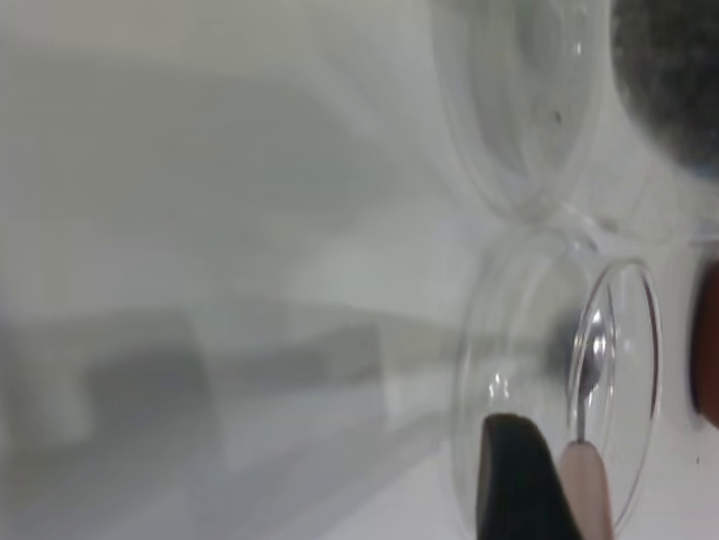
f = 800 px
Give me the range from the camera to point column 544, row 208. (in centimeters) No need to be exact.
Roughly 22 cm from the viewpoint.
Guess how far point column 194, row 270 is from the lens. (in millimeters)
The depth is 124 mm.
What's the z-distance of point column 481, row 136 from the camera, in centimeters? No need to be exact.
Somewhere near 19 cm.
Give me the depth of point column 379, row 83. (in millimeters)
Looks like 159 mm.
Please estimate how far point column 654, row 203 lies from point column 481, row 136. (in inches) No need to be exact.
Close to 5 in.
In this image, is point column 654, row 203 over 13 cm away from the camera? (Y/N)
Y
